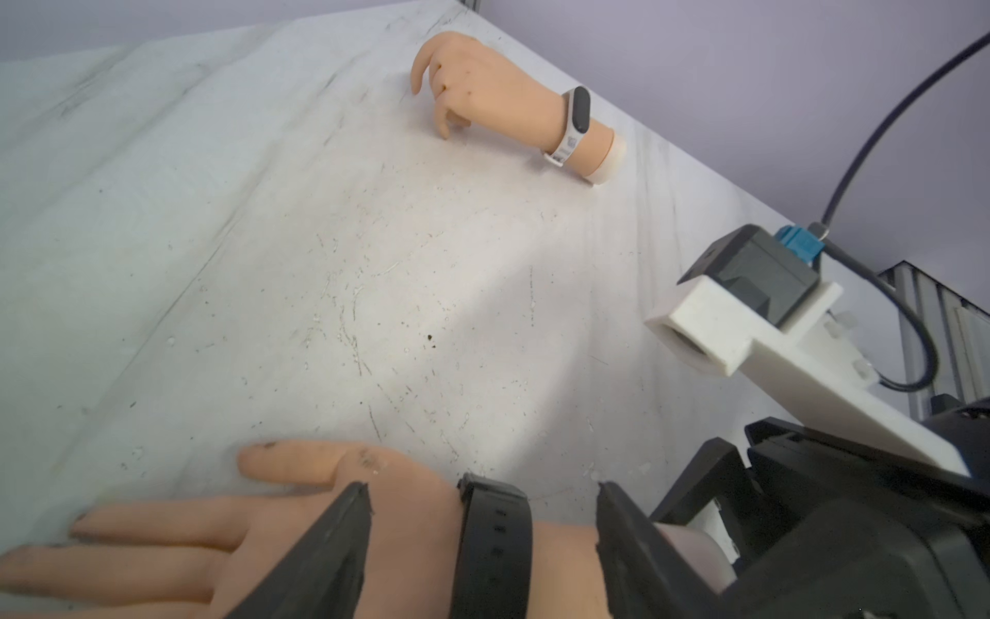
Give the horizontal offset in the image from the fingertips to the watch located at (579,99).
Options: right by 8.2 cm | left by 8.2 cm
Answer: right by 8.2 cm
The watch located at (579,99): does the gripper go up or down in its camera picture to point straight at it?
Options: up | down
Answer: up
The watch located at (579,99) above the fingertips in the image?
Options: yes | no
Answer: yes
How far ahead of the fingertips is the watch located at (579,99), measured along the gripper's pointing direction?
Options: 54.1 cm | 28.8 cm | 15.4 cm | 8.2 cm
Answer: 28.8 cm
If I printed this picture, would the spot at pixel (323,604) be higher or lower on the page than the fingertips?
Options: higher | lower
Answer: lower
